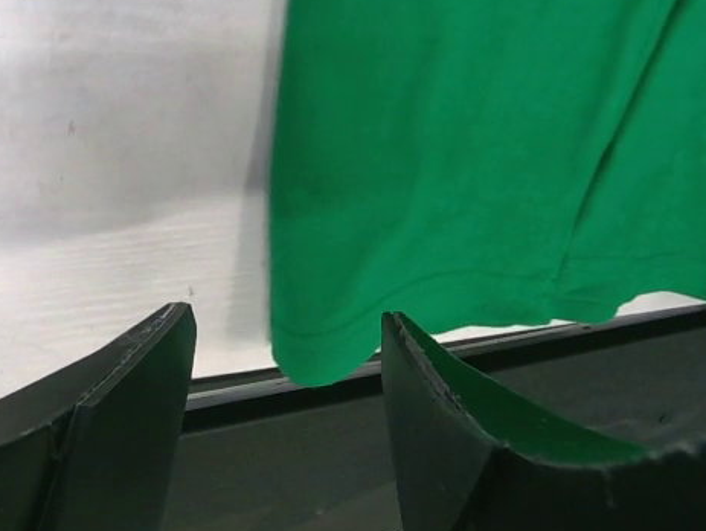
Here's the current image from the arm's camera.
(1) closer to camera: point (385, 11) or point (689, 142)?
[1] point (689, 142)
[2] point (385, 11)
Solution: [2]
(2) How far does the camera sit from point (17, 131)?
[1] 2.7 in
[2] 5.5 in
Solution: [2]
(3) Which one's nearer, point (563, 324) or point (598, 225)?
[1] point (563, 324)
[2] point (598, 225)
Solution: [2]
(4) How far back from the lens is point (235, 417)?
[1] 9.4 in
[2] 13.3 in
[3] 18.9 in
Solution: [1]
